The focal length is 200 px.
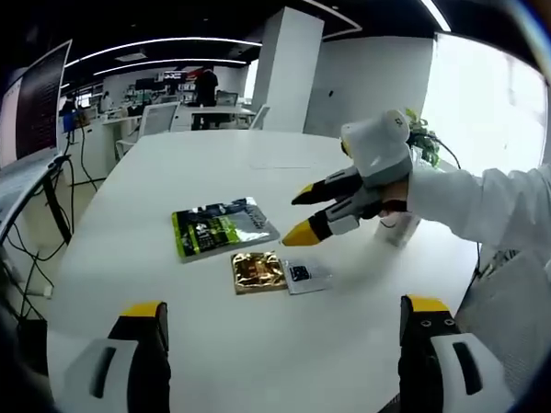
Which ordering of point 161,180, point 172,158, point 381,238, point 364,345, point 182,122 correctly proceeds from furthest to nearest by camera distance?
1. point 182,122
2. point 172,158
3. point 161,180
4. point 381,238
5. point 364,345

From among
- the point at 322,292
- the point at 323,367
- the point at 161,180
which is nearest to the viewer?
the point at 323,367

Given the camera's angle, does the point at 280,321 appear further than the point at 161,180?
No

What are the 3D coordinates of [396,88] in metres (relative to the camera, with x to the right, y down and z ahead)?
(1.708, -1.709, 2.012)

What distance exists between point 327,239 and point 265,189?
0.632 ft

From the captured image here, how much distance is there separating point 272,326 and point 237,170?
0.419 meters

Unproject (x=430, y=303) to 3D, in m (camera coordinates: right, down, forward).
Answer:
(0.086, 0.054, 0.073)

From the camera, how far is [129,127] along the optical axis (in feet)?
6.908

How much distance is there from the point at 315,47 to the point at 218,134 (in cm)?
279.7

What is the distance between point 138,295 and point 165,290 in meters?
0.038

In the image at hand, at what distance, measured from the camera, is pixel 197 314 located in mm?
179

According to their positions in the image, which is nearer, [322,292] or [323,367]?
[323,367]

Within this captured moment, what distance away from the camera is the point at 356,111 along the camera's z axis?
272.7 centimetres

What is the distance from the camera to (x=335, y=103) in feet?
10.042

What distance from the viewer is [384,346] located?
0.520 feet

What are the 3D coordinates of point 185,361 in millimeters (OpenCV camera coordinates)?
(-90, 148, 128)

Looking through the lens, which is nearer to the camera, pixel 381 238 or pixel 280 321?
pixel 280 321

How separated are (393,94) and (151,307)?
315.7cm

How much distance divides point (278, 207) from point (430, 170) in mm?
282

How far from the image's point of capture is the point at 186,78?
10.930 ft

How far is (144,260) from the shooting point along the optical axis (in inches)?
8.75

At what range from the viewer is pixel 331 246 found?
309 millimetres

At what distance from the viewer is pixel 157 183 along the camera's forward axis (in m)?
0.407
